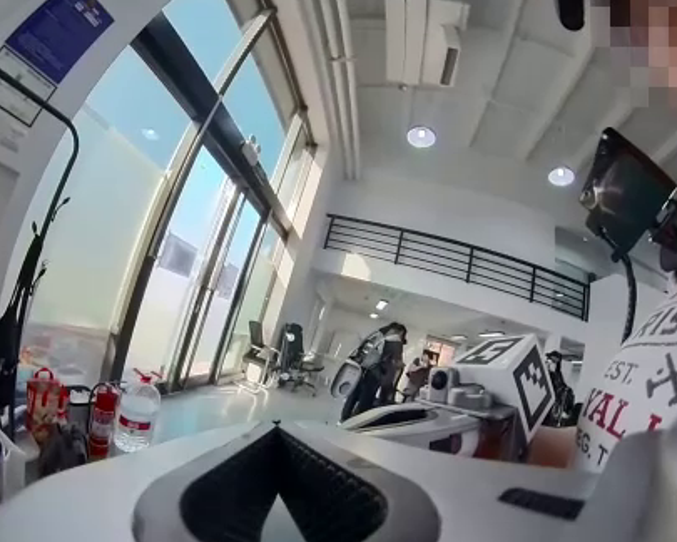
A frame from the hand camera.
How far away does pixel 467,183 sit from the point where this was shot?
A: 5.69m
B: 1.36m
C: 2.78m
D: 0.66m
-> A
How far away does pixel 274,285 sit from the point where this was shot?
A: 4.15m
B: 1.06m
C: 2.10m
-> A
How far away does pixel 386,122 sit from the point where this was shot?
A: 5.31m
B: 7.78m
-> A
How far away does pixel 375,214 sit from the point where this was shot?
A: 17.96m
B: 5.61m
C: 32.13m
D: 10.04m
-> B
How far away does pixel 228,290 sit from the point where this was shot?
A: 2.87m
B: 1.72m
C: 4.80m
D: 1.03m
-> A
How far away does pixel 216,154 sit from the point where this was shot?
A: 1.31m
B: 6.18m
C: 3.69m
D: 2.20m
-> D
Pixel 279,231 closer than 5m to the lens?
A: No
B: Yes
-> B
